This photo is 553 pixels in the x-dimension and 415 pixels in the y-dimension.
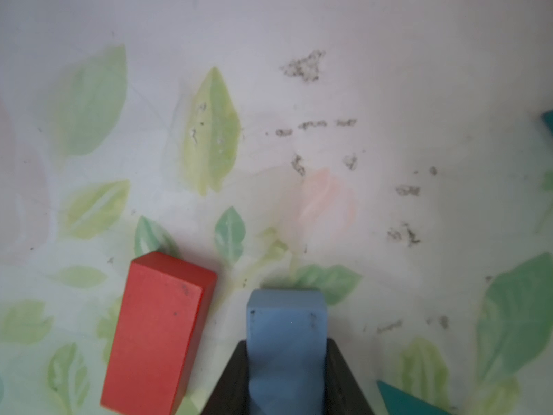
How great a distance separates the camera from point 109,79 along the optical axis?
0.310ft

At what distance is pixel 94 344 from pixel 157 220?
0.210 feet

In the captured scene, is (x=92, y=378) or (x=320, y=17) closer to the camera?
(x=320, y=17)

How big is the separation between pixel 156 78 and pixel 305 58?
5.7 cm

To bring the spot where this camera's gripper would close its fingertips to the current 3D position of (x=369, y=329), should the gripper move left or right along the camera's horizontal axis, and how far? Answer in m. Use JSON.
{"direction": "right", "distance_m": 0.034}

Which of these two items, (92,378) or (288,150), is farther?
(92,378)

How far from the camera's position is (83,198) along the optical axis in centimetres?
10.1

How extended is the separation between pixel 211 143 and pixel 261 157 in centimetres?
2.1

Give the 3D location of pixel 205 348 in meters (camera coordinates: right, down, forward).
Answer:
(-0.031, 0.058, 0.102)

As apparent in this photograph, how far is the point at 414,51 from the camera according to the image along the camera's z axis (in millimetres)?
82

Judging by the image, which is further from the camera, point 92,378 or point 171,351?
point 92,378

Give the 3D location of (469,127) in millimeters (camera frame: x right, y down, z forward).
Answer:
(70, -27, 82)

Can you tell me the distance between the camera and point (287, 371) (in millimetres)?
78

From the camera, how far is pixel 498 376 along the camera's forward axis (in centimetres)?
8.9

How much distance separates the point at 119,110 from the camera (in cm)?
9.5

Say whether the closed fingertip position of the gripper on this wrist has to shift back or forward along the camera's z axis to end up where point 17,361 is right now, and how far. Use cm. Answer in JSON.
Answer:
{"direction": "forward", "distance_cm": 2.0}

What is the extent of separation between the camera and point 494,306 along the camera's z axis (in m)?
0.087

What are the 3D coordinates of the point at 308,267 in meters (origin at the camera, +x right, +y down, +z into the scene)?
(0.013, 0.023, 0.093)

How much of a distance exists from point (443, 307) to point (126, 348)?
0.125 meters

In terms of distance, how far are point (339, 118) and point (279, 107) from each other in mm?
23

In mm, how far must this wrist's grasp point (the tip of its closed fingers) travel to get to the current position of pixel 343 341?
24

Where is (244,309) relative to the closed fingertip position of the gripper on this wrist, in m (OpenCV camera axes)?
(-0.018, -0.014, 0.005)

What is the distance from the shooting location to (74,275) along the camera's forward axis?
0.105 meters

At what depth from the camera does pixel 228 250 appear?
0.096 m

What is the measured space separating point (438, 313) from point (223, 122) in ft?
0.361
